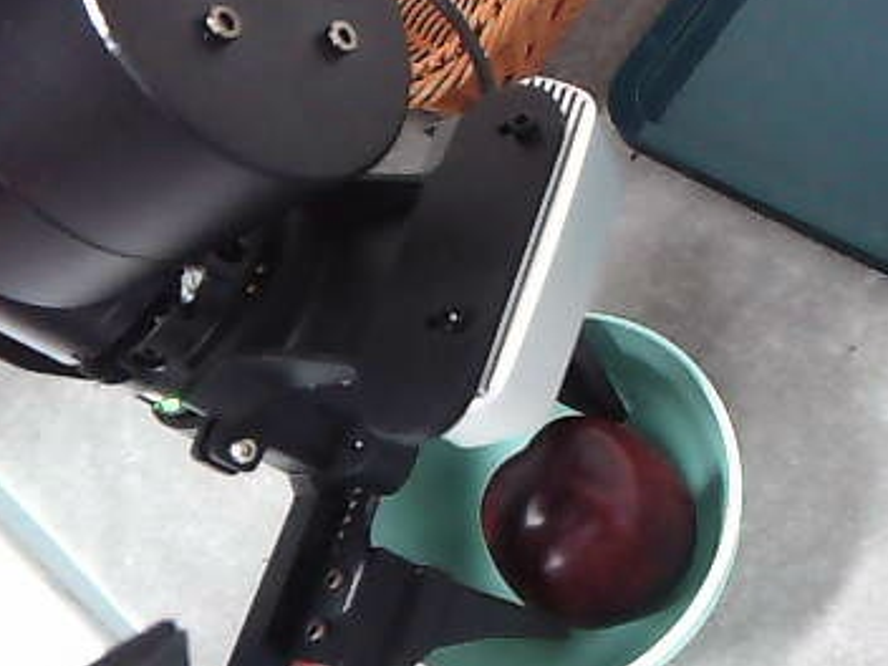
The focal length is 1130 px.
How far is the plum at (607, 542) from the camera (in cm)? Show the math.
Physical span: about 5.9 cm
Endpoints: (526, 452), (659, 600)
Span in pixels = sqrt((659 - 526)^2 + (600 - 452)^2) = 199 px
Depth = focal length * physical span / span in pixels = 1130 * 5.9 / 199 = 33.5 cm
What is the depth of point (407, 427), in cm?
20.6
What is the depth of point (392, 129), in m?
0.184
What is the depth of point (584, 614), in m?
0.328
